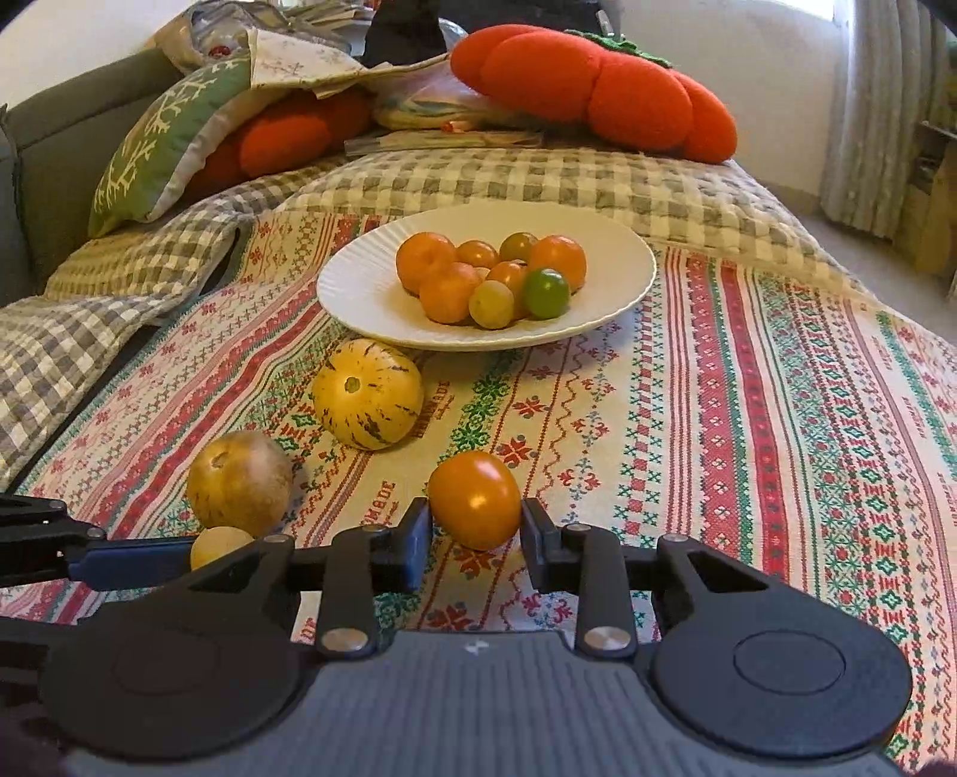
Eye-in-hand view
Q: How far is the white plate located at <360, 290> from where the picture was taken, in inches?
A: approximately 10.7 in
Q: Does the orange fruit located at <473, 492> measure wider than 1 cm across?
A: yes
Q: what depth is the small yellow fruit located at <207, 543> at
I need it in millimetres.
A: approximately 124 mm
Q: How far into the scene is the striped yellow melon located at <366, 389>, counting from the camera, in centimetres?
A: approximately 19.0 cm
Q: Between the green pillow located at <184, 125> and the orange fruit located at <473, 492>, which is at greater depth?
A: the green pillow
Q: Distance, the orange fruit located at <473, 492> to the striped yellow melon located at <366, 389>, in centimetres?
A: approximately 7.7 cm
